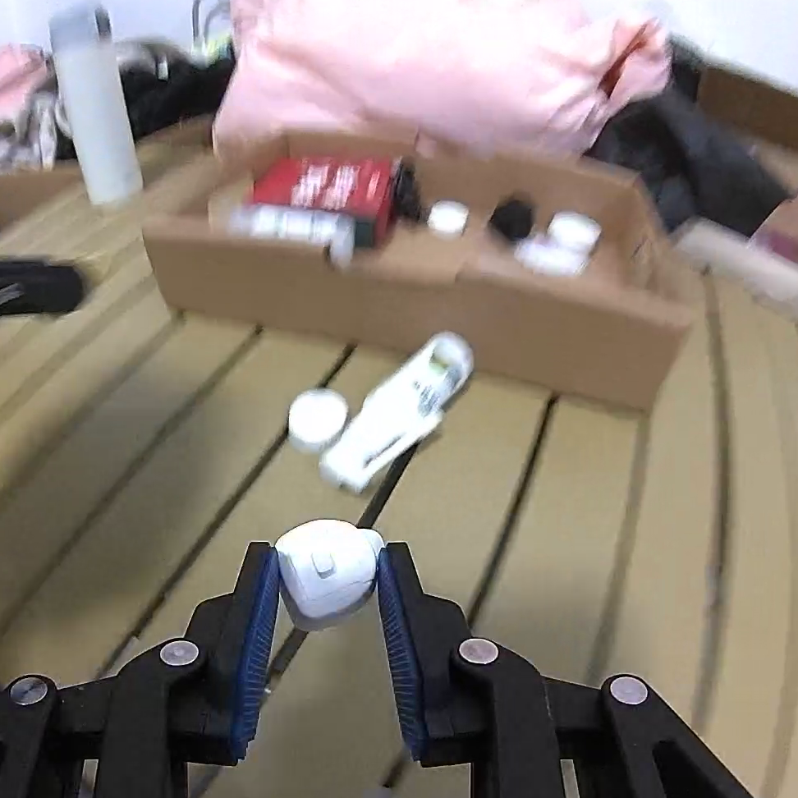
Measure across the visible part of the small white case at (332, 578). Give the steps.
Real span: about 2.6 cm
Endpoints: (325, 519), (338, 621)
Span in pixels = sqrt((338 - 325)^2 + (621 - 519)^2) = 103 px
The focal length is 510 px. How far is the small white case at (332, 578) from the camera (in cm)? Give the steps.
Distance = focal length * real span / span in pixels = 510 * 2.6 / 103 = 12.9 cm
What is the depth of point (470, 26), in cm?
33.9
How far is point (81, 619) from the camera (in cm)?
19.1
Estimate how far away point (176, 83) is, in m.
0.599
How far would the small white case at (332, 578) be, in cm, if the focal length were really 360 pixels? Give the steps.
Distance = focal length * real span / span in pixels = 360 * 2.6 / 103 = 9.1 cm
